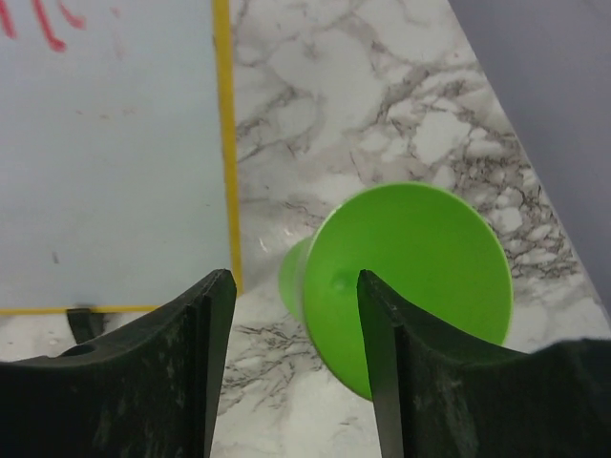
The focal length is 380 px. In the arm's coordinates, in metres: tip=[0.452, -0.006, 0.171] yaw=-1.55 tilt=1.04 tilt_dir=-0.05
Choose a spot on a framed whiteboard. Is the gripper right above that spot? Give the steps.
Framed whiteboard: at (119, 207)
Spot straight below the gripper: (278, 287)
Error right in the image: about -0.084 m
Error up in the image: about 0.039 m
Image right, in the arm's axes = (cos(yaw), sin(yaw)) = (cos(-1.55), sin(-1.55)) = (0.021, -1.000)
Image up, in the arm's axes = (-sin(yaw), cos(yaw)) = (1.000, 0.021)
Move = error right * image right + error up * image up = -0.084 * (0.021, -1.000) + 0.039 * (1.000, 0.021) = (0.037, 0.085) m
New position = tip + move = (0.452, -0.006) + (0.037, 0.085) = (0.489, 0.079) m
Length of the move = sqrt(0.037^2 + 0.085^2) = 0.093 m
Lined up (within 0.02 m)? 0.093 >= 0.02, so no
